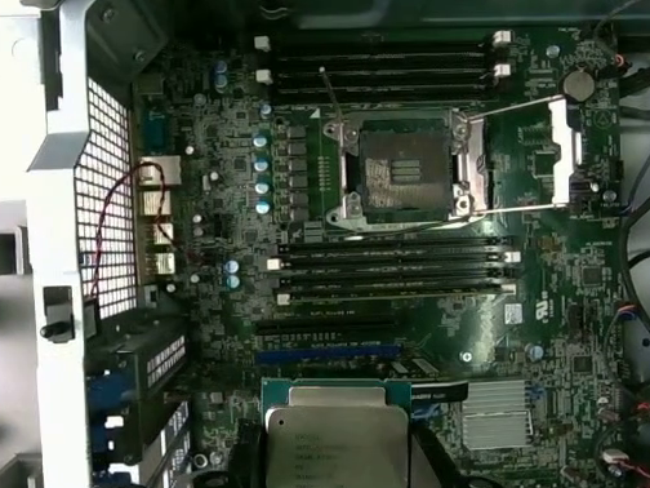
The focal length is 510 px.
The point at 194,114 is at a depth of 33 cm.
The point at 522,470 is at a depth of 33 cm.
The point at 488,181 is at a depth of 34 cm.
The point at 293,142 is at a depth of 33 cm.
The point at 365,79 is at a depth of 33 cm.
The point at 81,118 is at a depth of 19 cm.
